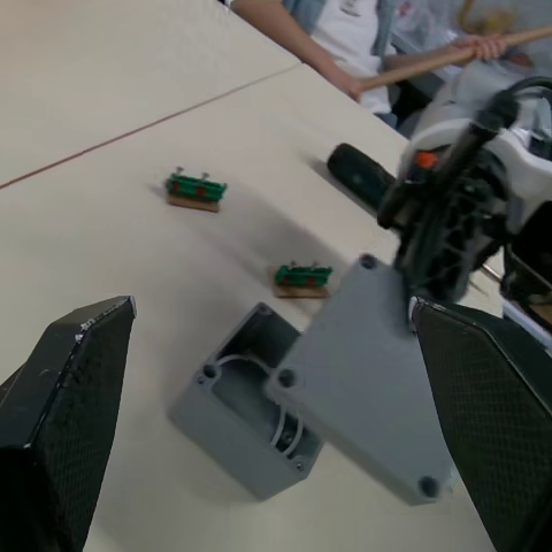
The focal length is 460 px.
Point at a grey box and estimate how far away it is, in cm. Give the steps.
Position in the image: (259, 439)
Endpoints: (210, 355), (319, 451)
Size in pixels = √((319 − 210)² + (451 − 355)²) = 145 px
Real size ≈ 7.0 cm
Depth = focal length × real size ÷ size in pixels = 460 × 7.0 ÷ 145 = 22.2 cm
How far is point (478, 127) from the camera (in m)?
0.19
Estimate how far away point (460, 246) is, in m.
0.21
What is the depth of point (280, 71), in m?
0.68
